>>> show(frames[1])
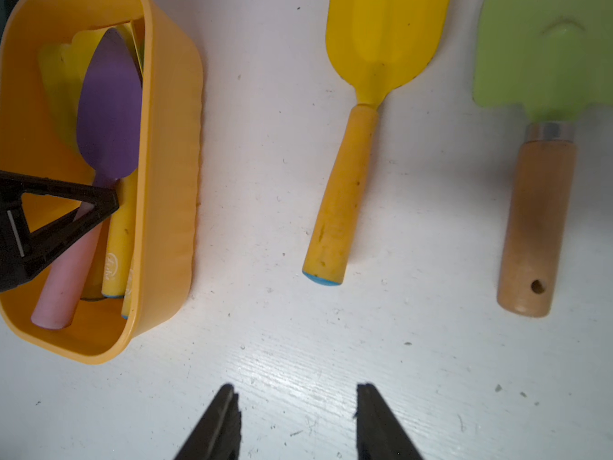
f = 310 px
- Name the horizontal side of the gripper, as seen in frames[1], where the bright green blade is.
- Right.
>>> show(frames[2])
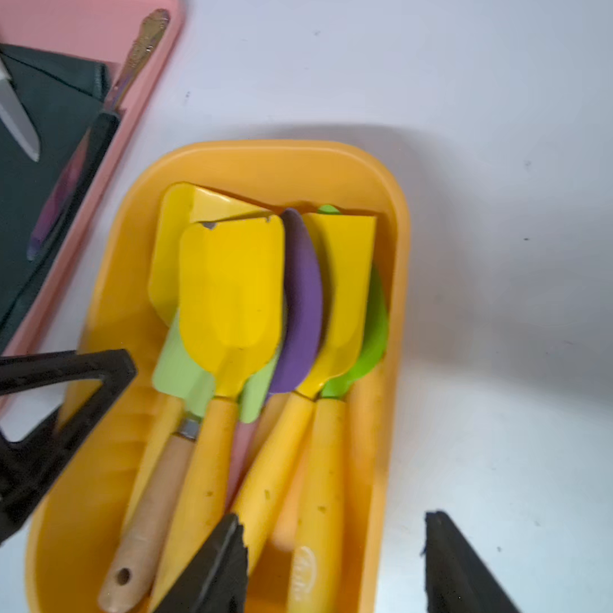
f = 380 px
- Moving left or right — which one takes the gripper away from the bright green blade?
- Right.
